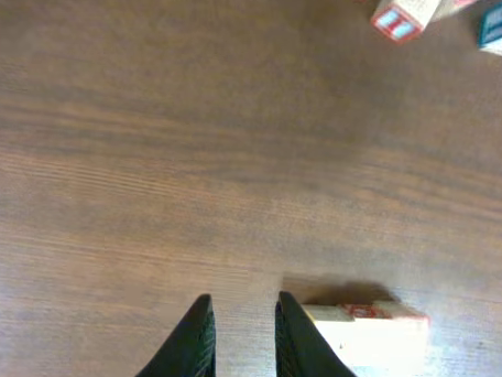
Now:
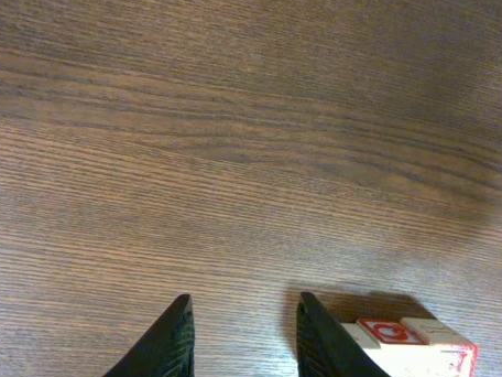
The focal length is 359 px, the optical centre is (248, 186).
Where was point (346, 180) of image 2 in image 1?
[324, 194]
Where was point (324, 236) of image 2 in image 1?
[309, 237]
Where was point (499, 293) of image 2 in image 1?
[452, 282]
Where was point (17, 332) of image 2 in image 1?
[78, 313]
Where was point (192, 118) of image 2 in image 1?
[207, 150]
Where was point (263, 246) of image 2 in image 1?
[262, 245]
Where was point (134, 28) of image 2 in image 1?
[165, 86]
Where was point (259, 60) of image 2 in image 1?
[256, 106]
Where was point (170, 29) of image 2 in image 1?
[191, 86]
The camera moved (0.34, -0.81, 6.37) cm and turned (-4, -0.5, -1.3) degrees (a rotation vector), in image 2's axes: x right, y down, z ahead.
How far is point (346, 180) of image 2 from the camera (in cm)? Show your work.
In image 1: (324, 194)
Lens distortion: small
Corrected for the turn = (324, 194) rotated by (4, 0.5, 1.3) degrees = (327, 171)
Shift in x = 327 − 346 = -19 px
Pixels from centre = 327 − 248 = 79 px
Depth = (focal length × move right − pixels from centre × move ahead) ÷ shift = (359 × 0.34 − 79 × 6.37) ÷ (-19) = (122.06 − 503.23) ÷ (-19) = -381.17 ÷ (-19) = 20.1 cm
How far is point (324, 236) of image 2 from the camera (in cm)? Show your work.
In image 1: (309, 237)
Lens distortion: small
Corrected for the turn = (309, 237) rotated by (4, 0.5, 1.3) degrees = (311, 213)
Shift in y = 213 − 236 = -23 px
Pixels from centre = 213 − 186 = 27 px
Depth = (focal length × move down − pixels from centre × move ahead) ÷ shift = (359 × (-0.81) − 27 × 6.37) ÷ (-23) = (-290.79 − 171.99) ÷ (-23) = -462.78 ÷ (-23) = 20.1 cm
